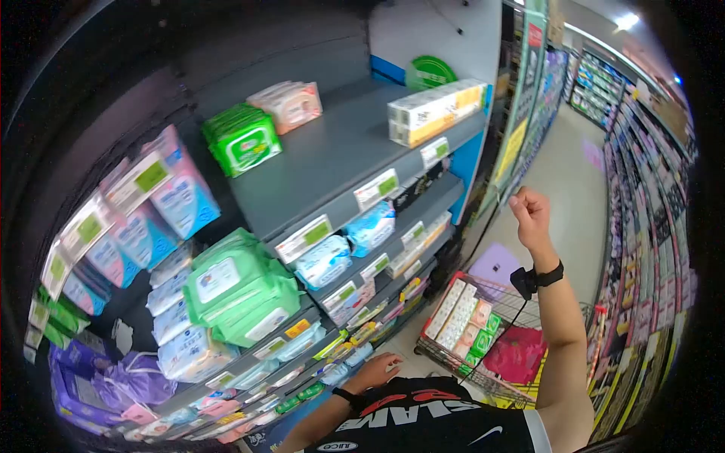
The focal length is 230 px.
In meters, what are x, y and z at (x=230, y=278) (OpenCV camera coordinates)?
(-0.212, 0.110, 0.361)

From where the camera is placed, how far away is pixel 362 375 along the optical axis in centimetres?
48.7

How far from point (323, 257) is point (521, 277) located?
38.7cm

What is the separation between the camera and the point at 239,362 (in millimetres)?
390

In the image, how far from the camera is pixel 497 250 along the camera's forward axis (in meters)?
1.238

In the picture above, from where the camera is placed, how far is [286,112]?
0.441 metres

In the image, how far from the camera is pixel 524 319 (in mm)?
816

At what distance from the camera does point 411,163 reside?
38.0cm

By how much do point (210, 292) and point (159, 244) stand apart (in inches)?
4.96

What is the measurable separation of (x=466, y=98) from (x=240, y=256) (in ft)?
1.786

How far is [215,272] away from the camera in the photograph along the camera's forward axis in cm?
36.9

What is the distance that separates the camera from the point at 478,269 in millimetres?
1173

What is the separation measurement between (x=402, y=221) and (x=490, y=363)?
86.9 cm

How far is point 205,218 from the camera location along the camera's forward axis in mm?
337

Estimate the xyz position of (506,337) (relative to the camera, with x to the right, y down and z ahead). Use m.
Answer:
(0.764, 0.592, 0.824)

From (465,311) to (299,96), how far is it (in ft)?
3.268

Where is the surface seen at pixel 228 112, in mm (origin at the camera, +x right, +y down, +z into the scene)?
(-287, -245, 455)
